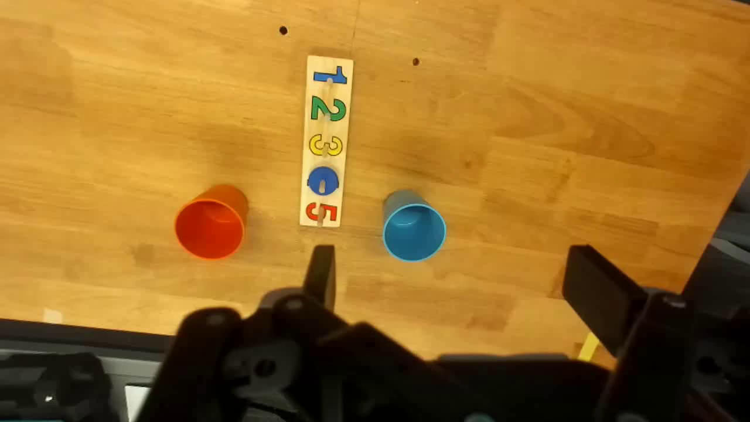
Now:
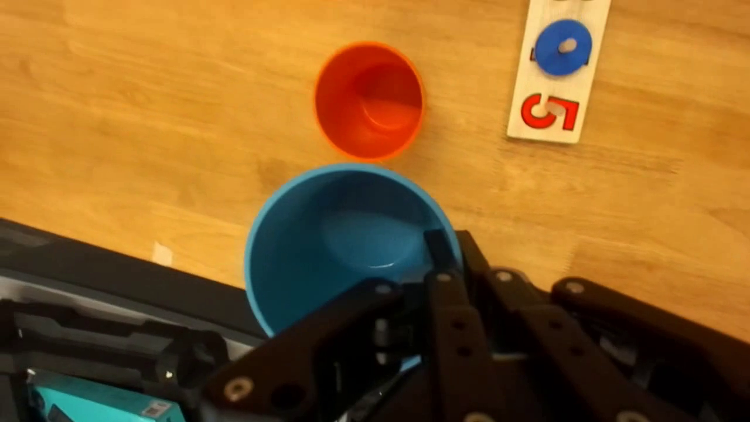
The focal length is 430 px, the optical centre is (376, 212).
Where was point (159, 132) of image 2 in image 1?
[41, 230]
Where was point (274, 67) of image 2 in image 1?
[137, 185]
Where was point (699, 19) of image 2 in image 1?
[391, 163]
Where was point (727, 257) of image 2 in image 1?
[422, 275]
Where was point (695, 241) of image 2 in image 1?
[406, 269]
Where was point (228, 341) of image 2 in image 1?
[102, 358]
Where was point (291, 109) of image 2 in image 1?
[154, 212]
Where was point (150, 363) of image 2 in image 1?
[26, 392]
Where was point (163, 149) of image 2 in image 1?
[46, 242]
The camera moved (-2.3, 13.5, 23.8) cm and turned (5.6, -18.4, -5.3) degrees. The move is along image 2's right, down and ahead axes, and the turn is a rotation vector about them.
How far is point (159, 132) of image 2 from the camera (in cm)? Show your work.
Same point in image 1: (41, 230)
Lens distortion: small
Without the rotation = (41, 230) rotated by (-5.6, 18.4, 5.3) degrees = (220, 246)
Parallax in y = 246 - 132 = 114 px
Pixels from centre = 246 - 212 = 34 px
Depth = (focal length * move down - pixels from centre * move ahead) / parallax = (430 * 13.5 - 34 * 23.8) / 114 = (5805 - 809.2) / 114 = 4995.8 / 114 = 43.8 cm
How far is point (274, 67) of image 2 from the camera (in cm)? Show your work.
Same point in image 1: (137, 185)
Lens distortion: small
Without the rotation = (137, 185) rotated by (-5.6, 18.4, 5.3) degrees = (297, 214)
Parallax in y = 214 - 67 = 147 px
Pixels from centre = 214 - 212 = 2 px
Depth = (focal length * move down - pixels from centre * move ahead) / parallax = (430 * 13.5 - 2 * 23.8) / 147 = (5805 - 47.6) / 147 = 5757.4 / 147 = 39.2 cm
